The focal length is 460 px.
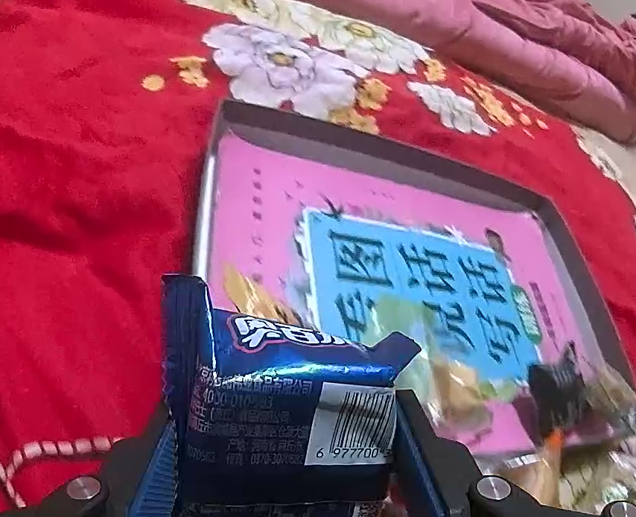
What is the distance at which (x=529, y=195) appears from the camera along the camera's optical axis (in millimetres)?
381

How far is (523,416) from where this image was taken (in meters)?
0.25

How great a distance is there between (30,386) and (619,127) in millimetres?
1200

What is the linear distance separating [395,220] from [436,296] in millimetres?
64

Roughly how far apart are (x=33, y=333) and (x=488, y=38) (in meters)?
0.74

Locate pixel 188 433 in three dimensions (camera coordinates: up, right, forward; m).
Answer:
(-0.039, -0.029, 0.094)

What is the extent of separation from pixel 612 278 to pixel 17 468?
1.577 feet

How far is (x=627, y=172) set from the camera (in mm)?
774

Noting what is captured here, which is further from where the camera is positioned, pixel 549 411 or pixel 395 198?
pixel 395 198

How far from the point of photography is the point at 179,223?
24.2 centimetres

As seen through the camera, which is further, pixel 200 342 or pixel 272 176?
pixel 272 176

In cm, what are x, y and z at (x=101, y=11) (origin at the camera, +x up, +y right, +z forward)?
(24.7, -20.9, 37.0)

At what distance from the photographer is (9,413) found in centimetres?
13.6

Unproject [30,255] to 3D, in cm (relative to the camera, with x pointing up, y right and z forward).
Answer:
(0.3, -14.9, 20.6)

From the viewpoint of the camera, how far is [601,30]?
81.4cm

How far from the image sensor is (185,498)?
3.69 inches

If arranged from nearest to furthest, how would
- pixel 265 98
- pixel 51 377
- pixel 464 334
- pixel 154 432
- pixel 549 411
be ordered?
pixel 154 432
pixel 51 377
pixel 549 411
pixel 464 334
pixel 265 98

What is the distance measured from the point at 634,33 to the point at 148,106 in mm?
1192

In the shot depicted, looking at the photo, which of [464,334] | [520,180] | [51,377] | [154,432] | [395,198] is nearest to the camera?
[154,432]

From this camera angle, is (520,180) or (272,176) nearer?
(272,176)

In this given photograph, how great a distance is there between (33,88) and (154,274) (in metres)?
0.18

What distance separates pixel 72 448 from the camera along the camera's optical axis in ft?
0.47

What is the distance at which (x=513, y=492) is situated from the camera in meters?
0.07
